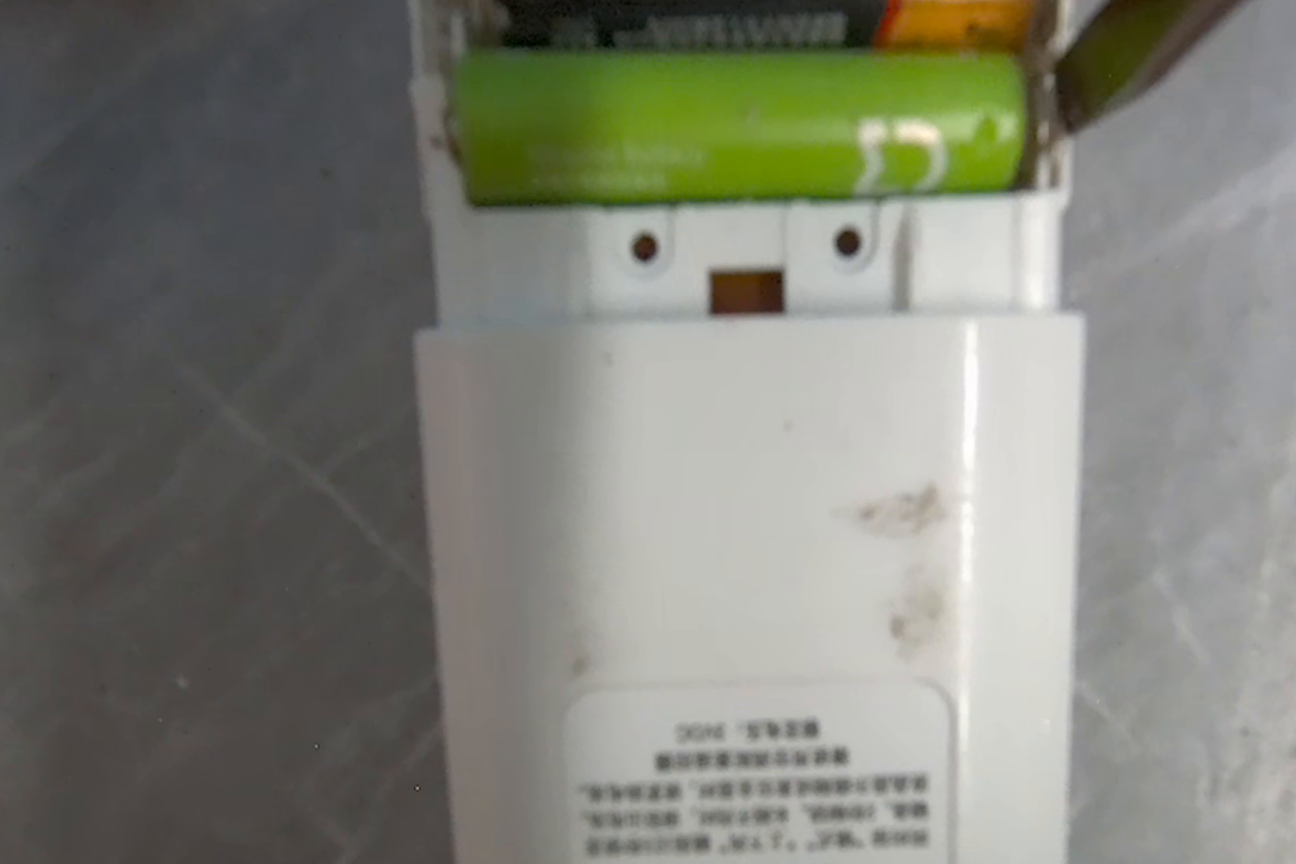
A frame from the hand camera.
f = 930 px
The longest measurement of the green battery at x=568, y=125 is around 4.4 centimetres.
